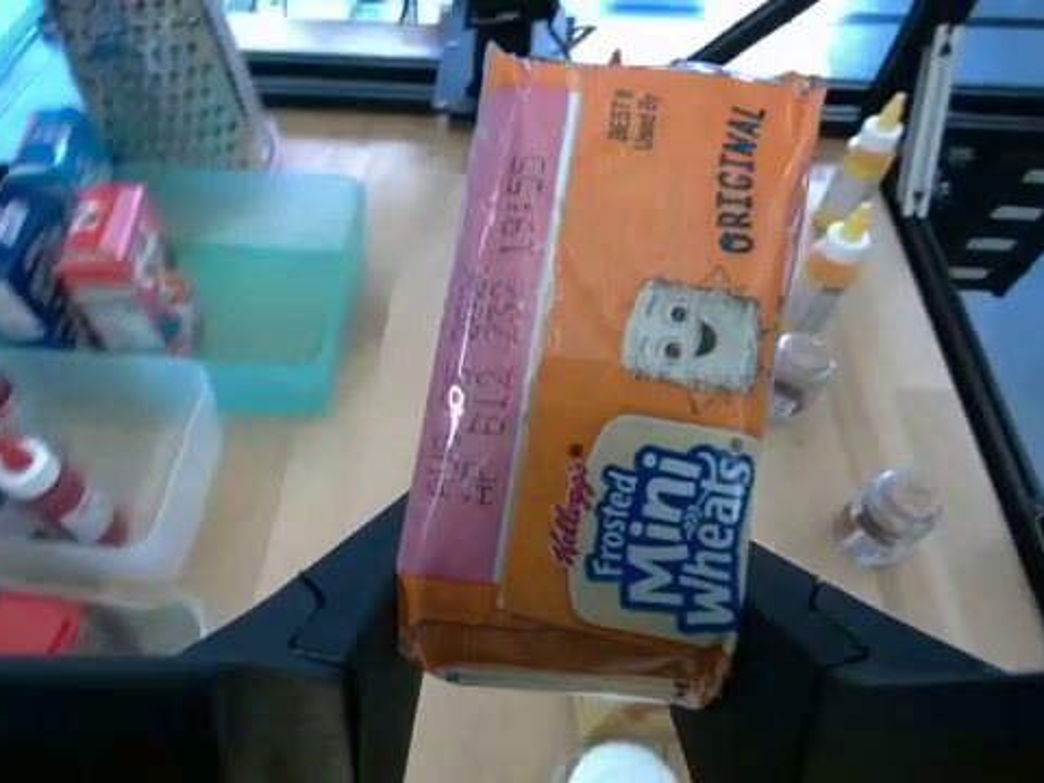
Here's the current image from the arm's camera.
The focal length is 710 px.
the orange cereal box at pixel (612, 373) width (real) ... 0.035 m.
longest side of the orange cereal box at pixel (612, 373) ... 0.068 m.
